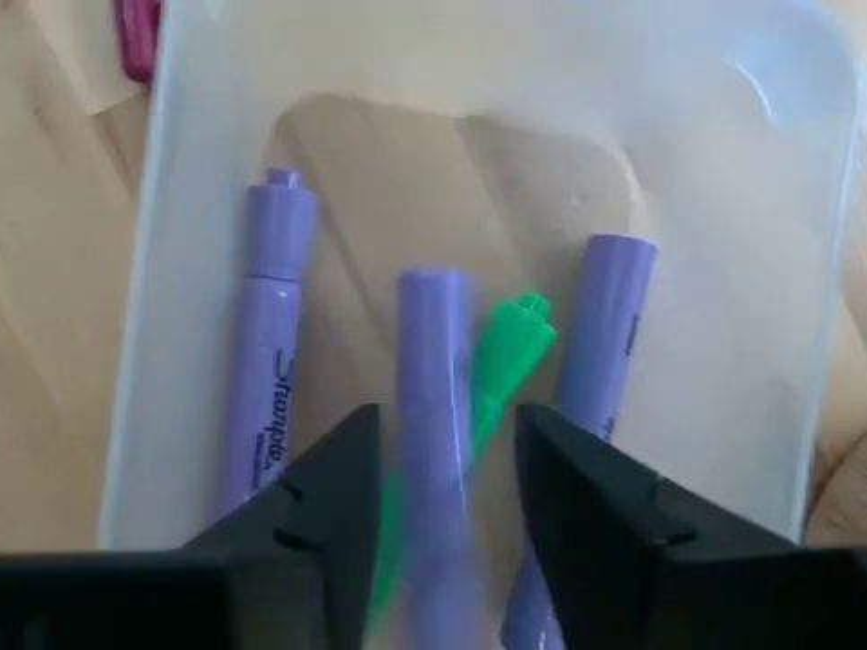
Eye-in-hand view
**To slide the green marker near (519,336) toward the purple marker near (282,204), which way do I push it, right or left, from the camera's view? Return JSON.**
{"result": "left"}

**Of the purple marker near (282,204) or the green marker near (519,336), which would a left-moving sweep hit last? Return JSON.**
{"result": "the purple marker"}

